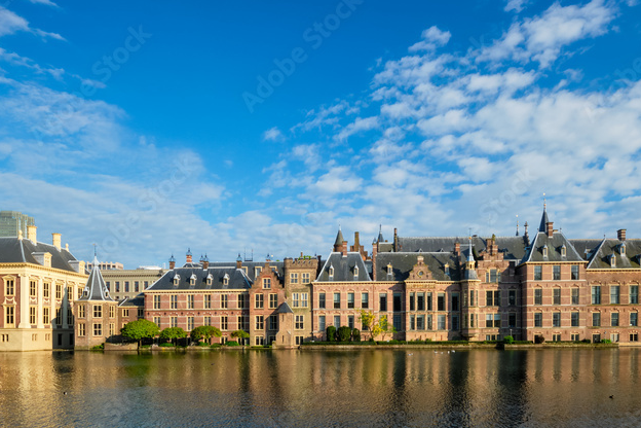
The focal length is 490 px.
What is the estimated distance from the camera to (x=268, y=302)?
240ft

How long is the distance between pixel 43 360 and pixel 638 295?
77046 millimetres

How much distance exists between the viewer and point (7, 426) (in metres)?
23.2

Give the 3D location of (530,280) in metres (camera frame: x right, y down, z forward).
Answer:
(30.28, 9.65, 67.13)

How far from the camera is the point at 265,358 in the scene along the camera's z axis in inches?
2142

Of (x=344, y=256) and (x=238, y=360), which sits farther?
(x=344, y=256)

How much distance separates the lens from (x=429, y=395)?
28.4 metres

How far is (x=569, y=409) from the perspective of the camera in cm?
2335

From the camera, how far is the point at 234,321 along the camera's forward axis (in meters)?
74.6

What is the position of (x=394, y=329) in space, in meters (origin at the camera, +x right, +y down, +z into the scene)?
(11.32, 17.54, 71.19)

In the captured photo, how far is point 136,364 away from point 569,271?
5722 centimetres

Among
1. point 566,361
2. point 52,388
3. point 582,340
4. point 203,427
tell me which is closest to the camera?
point 203,427

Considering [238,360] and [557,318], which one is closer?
[238,360]

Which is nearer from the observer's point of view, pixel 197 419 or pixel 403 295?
pixel 197 419

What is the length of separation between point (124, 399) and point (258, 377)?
1150 centimetres

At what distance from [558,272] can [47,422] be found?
6408 cm

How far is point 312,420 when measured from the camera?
74.6 ft

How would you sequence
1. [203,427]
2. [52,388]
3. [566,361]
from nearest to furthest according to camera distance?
[203,427] → [52,388] → [566,361]

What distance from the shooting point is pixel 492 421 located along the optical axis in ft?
70.4

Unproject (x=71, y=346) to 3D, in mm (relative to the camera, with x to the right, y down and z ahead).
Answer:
(-37945, 20663, 76915)

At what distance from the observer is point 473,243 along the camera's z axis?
250 feet

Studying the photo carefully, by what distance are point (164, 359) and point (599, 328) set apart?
58.9m

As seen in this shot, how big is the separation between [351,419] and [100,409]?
1392 centimetres
